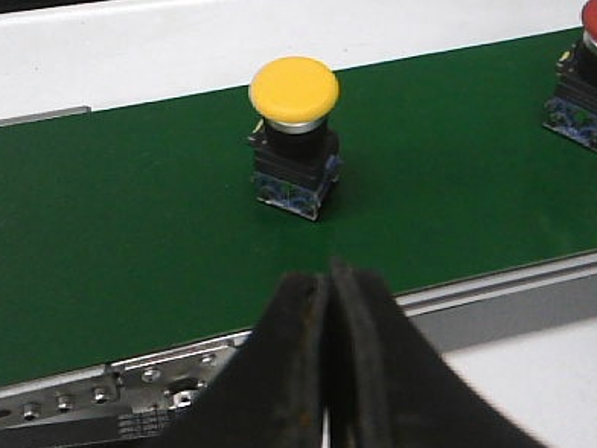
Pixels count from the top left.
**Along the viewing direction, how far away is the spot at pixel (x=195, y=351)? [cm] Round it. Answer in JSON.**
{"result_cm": 33}

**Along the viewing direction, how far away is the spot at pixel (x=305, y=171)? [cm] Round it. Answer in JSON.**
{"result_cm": 34}

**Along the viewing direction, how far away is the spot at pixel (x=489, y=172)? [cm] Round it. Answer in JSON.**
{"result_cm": 38}

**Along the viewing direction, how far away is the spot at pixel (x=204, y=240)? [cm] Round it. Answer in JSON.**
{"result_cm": 36}

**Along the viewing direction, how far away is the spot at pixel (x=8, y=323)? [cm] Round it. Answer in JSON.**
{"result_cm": 34}

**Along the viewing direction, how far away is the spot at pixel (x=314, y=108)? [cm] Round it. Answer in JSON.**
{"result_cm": 30}

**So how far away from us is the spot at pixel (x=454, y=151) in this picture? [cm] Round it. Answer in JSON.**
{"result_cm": 39}

